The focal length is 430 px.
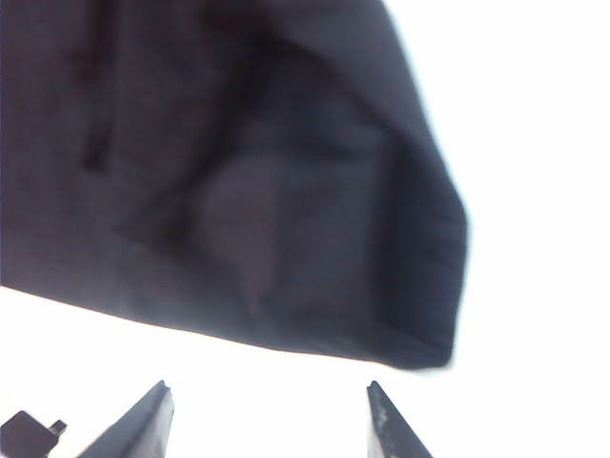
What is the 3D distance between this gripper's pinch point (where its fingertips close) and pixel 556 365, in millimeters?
80

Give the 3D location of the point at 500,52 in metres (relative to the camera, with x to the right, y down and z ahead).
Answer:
(0.051, -0.047, 0.116)

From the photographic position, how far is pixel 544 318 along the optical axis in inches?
4.70

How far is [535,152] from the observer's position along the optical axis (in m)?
0.115

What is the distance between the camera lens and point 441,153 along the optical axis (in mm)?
127

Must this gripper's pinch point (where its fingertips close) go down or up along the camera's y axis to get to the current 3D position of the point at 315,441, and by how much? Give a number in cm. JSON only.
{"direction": "down", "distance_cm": 4.3}

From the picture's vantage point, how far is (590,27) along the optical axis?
0.345ft

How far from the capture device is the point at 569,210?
11.3cm

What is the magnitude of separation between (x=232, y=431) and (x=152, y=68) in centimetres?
15.5

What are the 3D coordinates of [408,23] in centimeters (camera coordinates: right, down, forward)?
(2.9, -6.0, 12.7)

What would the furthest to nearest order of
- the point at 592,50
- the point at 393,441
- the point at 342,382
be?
the point at 342,382 → the point at 592,50 → the point at 393,441

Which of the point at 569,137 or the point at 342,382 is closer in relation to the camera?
the point at 569,137

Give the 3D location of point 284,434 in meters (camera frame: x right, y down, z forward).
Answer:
(-0.010, 0.081, 0.171)

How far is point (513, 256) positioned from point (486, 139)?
0.109 ft

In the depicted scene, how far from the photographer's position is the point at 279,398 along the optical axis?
17.0 centimetres

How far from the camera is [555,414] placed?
4.77 inches

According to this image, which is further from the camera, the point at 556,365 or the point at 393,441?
the point at 556,365

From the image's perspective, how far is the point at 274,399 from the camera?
171mm

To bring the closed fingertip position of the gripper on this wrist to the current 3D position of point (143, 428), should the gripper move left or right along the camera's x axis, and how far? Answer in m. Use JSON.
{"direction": "left", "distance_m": 0.025}

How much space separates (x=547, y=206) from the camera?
11.6cm

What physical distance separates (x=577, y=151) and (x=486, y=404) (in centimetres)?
7.6

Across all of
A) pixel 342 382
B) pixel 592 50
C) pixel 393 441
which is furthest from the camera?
pixel 342 382

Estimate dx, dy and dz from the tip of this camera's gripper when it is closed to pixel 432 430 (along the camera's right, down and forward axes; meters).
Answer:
(0.048, 0.028, 0.044)

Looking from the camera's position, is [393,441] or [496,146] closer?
[393,441]

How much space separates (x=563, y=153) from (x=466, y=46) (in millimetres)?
39

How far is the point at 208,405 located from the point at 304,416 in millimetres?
50
